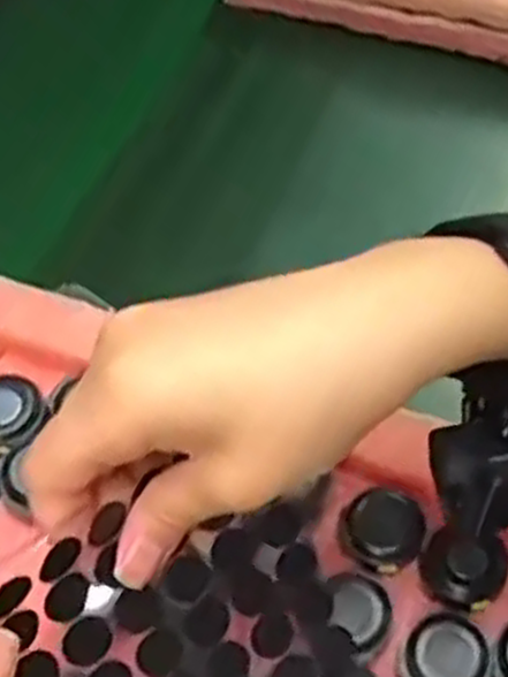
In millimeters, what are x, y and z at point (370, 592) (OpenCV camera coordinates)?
(40, 86, 303)

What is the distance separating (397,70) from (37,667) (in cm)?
45.1

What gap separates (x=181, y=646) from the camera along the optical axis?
0.868ft

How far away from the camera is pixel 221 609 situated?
0.886ft

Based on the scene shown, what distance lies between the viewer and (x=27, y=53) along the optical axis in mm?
598

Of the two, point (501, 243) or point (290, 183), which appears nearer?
point (501, 243)

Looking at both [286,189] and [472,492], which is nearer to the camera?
[472,492]

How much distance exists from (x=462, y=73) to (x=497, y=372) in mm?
374

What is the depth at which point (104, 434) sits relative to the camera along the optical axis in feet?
0.734

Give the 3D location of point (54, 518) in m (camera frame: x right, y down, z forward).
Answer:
(-0.052, 0.048, 0.246)

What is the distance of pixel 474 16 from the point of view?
0.549 m

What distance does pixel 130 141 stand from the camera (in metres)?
0.612

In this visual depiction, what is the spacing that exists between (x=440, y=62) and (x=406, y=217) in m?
0.104

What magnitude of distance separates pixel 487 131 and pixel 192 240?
21.1cm

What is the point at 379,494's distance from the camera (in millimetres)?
324

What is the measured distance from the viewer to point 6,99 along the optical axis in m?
0.615

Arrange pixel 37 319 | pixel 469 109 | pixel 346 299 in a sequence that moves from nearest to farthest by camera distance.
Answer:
pixel 346 299, pixel 37 319, pixel 469 109

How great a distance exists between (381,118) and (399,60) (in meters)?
0.044

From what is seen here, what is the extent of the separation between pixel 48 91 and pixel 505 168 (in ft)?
0.988

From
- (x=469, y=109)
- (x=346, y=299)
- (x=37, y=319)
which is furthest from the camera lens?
(x=469, y=109)

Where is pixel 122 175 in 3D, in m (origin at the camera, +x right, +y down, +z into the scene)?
(-0.086, -0.110, 0.623)

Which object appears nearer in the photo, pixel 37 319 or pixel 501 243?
pixel 501 243

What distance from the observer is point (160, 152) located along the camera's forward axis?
1.995ft
